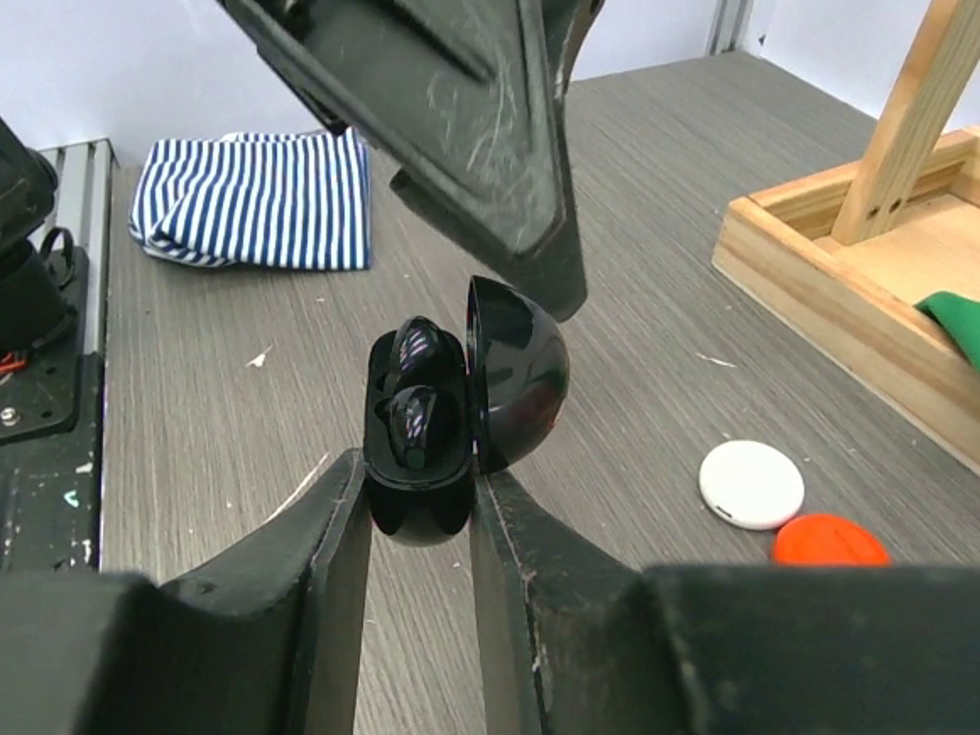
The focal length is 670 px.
How far is the red disc located at (816, 538) from where the picture was taken? (in metres) Tell me briefly.
The red disc located at (816, 538) sits about 0.303 meters away.
Before the grasp: does the white disc located at (752, 487) fit within a 0.03 meters grip aperture? Write 1 for yes and 0 for no.
0
How far does the white disc located at (752, 487) sit from the red disc located at (816, 538)? (in metres) Tell me briefly.
0.037 meters
What distance separates the white disc located at (752, 487) from the camera? (in metres) Tell me briefly.
The depth is 0.330 meters.
